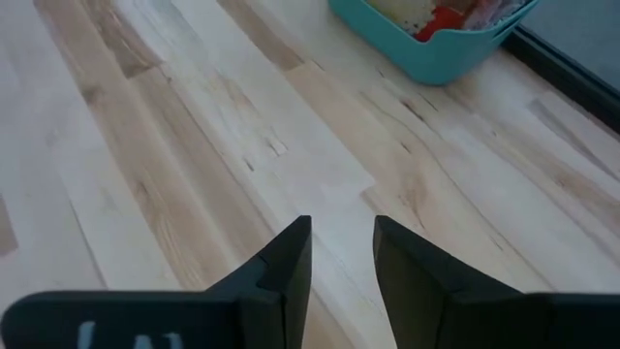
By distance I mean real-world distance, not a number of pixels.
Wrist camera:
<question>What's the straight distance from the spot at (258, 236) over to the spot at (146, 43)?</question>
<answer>25.3 centimetres</answer>
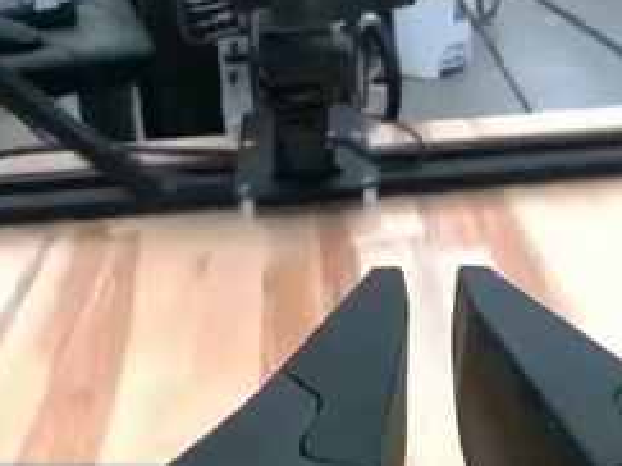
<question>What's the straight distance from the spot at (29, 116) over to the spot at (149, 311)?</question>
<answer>21.8 centimetres</answer>
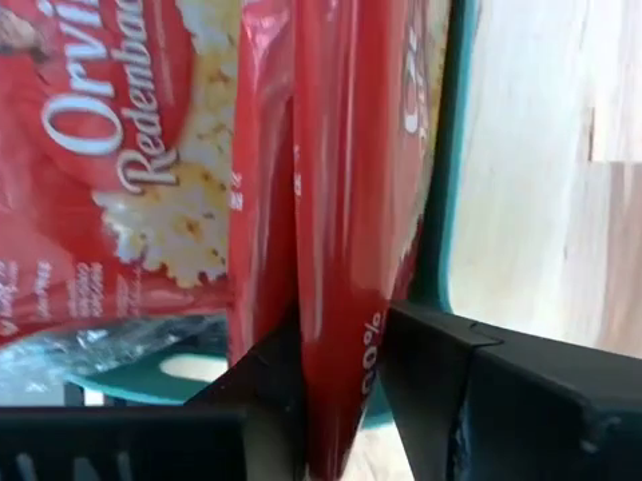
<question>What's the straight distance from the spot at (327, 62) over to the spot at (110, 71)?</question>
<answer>7.2 centimetres</answer>
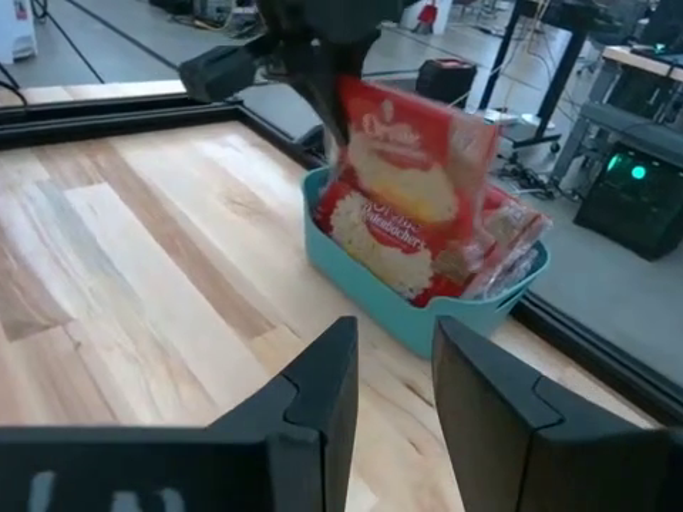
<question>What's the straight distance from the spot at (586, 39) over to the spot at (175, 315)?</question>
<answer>332.8 centimetres</answer>
